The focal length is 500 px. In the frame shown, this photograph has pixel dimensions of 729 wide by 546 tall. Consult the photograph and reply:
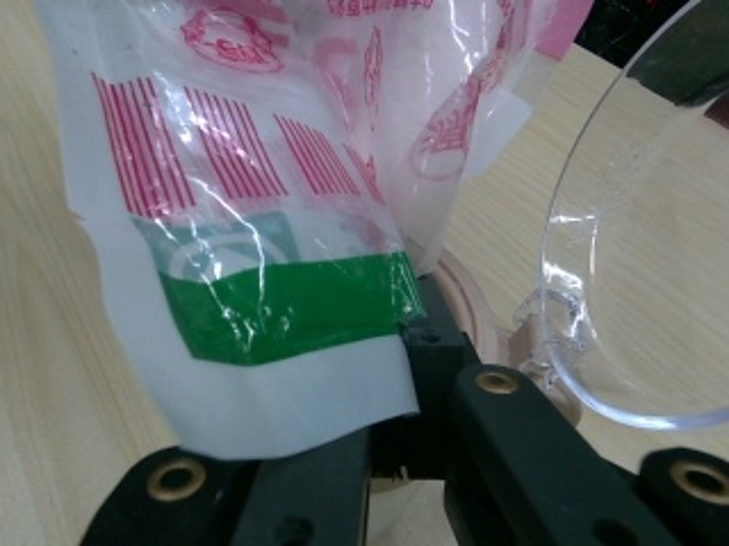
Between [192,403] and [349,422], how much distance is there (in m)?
0.021

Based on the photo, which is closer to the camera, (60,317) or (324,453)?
(324,453)

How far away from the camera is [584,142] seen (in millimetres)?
119

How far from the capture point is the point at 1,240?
0.232m

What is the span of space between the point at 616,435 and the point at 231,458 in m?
0.213

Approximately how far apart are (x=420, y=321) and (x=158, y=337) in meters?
0.043

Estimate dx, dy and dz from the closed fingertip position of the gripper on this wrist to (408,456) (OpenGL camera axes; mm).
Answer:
(4, -23, 33)

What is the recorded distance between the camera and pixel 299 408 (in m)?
0.065

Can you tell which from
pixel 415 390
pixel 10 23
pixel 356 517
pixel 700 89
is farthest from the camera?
pixel 10 23

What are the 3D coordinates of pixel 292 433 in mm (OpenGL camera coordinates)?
(-9, -21, -63)

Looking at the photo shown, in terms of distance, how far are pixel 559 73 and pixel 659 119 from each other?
1.305 ft

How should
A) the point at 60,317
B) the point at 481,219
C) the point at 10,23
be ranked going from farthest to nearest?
the point at 10,23 → the point at 481,219 → the point at 60,317

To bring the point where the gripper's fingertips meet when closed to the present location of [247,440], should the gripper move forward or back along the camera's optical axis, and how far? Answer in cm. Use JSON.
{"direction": "back", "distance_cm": 5.1}

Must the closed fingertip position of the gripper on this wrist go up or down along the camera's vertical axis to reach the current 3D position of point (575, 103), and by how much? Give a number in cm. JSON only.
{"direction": "up", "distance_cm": 15.2}

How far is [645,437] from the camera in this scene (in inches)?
8.90

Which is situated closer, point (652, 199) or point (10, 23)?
point (652, 199)

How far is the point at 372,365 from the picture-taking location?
75mm

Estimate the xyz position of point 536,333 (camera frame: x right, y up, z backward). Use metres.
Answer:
(0.040, -0.014, -0.118)

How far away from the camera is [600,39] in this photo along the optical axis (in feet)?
5.599

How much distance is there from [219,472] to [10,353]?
19.0cm

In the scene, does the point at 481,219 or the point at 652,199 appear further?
the point at 481,219

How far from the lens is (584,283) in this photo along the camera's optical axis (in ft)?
0.402

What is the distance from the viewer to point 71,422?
7.23 inches

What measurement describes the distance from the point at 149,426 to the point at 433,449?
148 millimetres

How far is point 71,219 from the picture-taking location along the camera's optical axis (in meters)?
0.249

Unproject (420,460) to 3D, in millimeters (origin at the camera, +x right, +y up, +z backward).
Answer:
(9, -30, -80)

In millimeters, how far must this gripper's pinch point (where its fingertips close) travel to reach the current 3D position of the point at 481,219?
208
